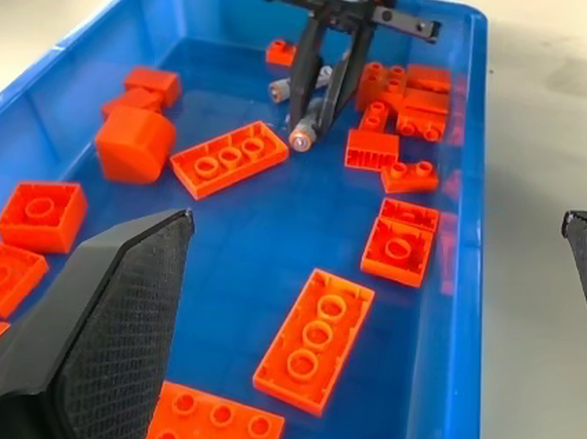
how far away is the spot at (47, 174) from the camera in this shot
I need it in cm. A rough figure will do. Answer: 28 cm
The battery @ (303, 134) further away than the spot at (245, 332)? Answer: yes
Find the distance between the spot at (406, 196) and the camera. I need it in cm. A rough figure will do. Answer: 29 cm
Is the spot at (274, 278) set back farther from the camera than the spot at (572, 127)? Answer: no
